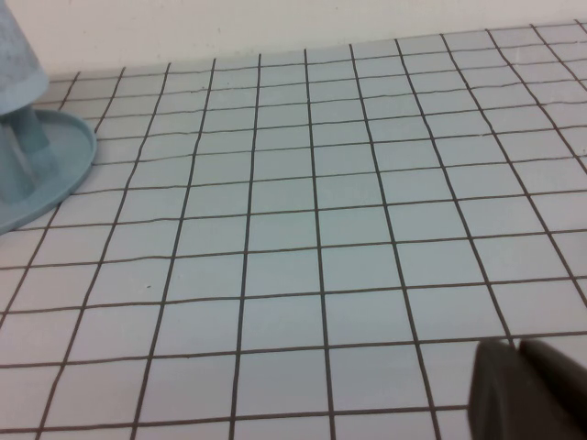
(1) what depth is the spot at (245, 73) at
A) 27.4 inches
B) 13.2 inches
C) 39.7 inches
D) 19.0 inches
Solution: D
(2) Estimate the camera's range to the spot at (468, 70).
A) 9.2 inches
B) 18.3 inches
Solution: B
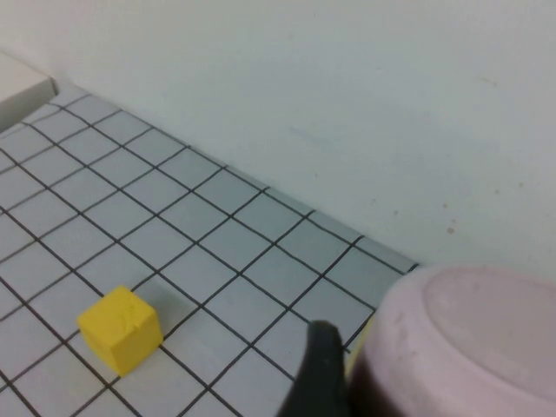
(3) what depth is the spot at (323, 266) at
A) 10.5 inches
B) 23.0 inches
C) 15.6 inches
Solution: C
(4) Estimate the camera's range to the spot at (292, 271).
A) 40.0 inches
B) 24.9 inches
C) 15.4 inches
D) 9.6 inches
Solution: C
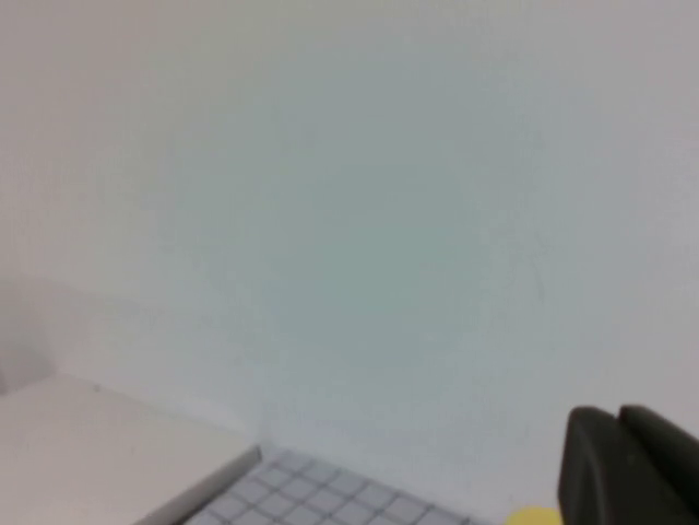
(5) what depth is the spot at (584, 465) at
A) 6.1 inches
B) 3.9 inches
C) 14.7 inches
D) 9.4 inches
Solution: B
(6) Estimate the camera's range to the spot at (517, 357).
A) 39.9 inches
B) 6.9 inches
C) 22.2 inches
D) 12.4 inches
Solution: C
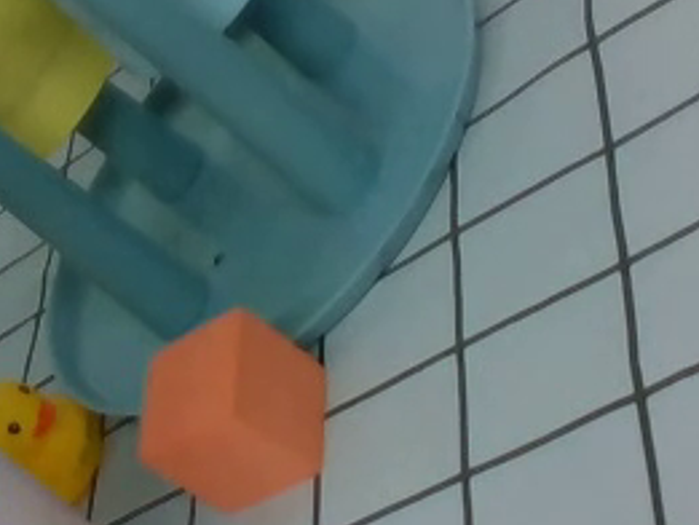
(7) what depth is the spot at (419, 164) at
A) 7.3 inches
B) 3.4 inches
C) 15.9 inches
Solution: C
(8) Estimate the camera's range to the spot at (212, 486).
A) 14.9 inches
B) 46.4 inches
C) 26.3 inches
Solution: A
